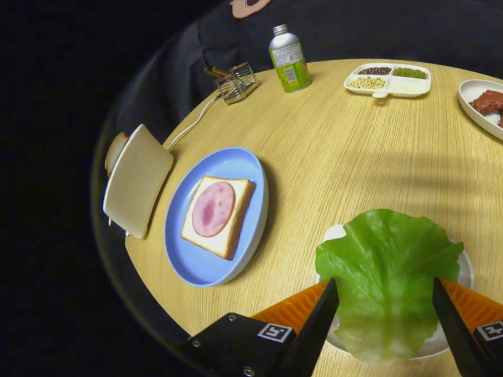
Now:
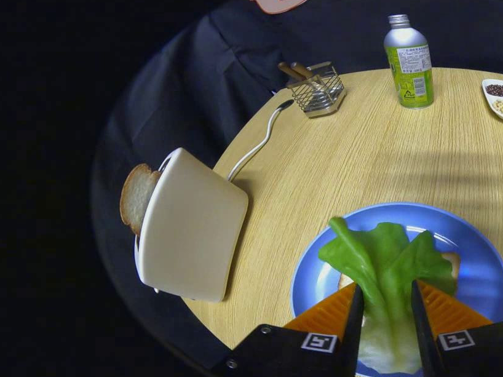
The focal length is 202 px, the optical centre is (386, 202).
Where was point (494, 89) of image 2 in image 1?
[367, 70]
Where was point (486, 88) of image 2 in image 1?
[360, 71]
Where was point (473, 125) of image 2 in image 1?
[323, 99]
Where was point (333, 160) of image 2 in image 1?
[224, 132]
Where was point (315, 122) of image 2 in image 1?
[230, 107]
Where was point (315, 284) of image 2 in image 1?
[185, 209]
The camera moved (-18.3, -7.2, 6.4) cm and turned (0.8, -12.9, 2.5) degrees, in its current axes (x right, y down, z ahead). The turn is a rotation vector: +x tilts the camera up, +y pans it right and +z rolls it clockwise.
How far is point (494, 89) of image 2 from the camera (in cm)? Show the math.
Match in image 1: (367, 70)
Lens distortion: too large to triangulate
Depth ≈ 28.2 cm
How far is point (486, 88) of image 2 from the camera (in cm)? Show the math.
Match in image 1: (360, 71)
Lens distortion: too large to triangulate
Depth ≈ 29.0 cm
